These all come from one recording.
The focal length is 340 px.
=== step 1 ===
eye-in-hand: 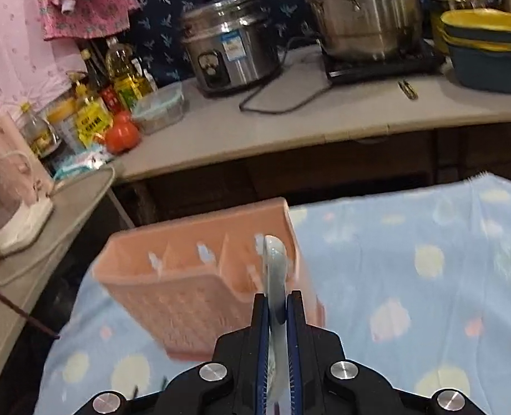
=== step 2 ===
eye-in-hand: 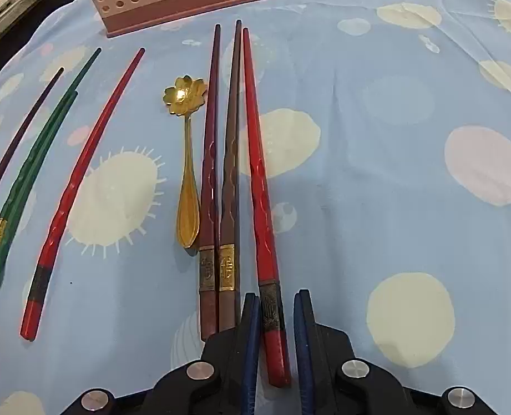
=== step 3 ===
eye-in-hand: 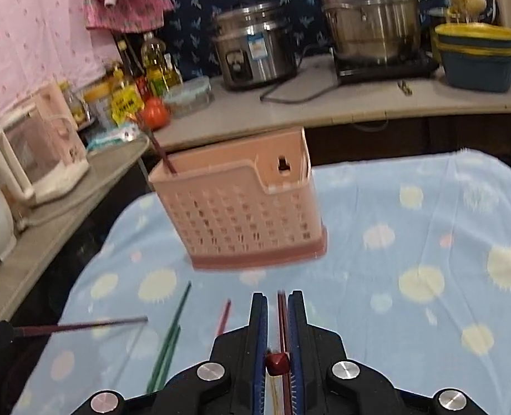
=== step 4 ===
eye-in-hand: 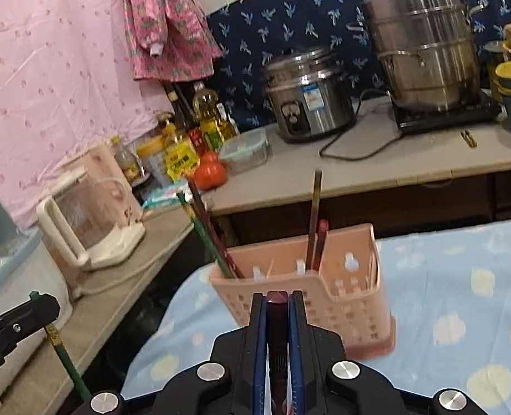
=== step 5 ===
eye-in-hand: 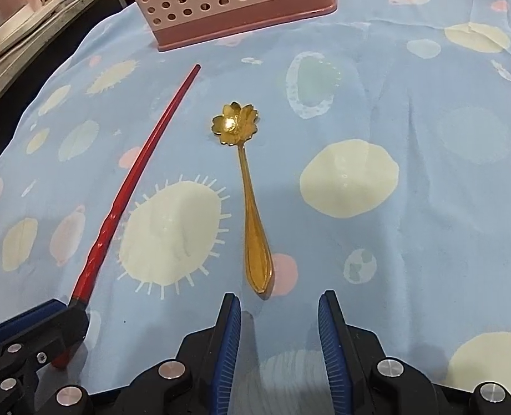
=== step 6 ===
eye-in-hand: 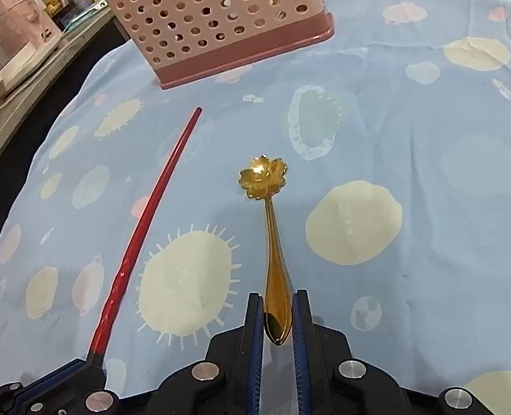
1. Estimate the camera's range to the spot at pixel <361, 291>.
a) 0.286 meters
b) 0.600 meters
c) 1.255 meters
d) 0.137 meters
d
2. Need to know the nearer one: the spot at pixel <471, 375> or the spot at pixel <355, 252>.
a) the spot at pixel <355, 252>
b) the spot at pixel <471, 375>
b
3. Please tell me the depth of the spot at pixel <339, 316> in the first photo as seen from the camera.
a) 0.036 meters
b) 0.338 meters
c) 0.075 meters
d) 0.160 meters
b
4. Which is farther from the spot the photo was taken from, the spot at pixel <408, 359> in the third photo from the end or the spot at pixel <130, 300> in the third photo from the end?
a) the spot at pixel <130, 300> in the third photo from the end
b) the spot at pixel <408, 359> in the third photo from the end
a
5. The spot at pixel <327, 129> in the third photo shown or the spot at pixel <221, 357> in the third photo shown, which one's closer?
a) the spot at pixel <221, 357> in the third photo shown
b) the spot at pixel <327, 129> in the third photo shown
a
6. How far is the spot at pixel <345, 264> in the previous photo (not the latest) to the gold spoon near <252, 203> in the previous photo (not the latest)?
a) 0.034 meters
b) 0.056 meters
b
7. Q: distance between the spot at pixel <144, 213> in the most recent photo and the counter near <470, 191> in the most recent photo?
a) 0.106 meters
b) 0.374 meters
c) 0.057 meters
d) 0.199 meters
d
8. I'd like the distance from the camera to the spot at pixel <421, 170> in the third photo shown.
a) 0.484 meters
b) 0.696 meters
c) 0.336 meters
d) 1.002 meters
a
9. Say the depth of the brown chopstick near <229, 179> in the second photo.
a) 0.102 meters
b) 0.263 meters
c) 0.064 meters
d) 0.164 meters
d
